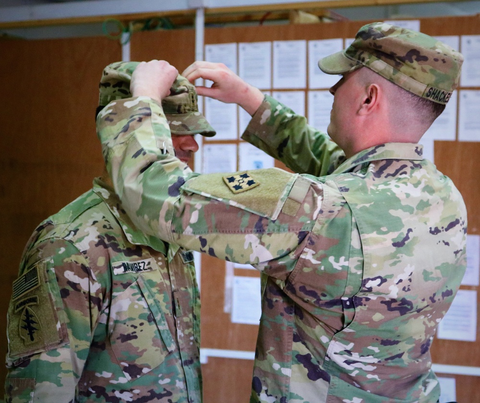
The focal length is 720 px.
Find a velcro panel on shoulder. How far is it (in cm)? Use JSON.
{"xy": [247, 189], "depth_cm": 128.0}
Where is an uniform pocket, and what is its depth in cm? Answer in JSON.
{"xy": [138, 330], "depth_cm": 142.4}
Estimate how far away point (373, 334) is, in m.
1.34
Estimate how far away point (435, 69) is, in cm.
136.0
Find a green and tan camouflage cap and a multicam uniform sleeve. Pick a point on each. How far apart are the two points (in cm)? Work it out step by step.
Green and tan camouflage cap: at (402, 60), depth ≈ 136.0 cm
Multicam uniform sleeve: at (202, 197), depth ≈ 127.8 cm
Gap across the image ≈ 45.0 cm
Depth gap = 136.0 - 127.8 = 8.2 cm
Distance = sqrt(gap across the image^2 + depth gap^2) = sqrt(45.0^2 + 8.2^2) = 45.7 cm
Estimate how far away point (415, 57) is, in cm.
135.6
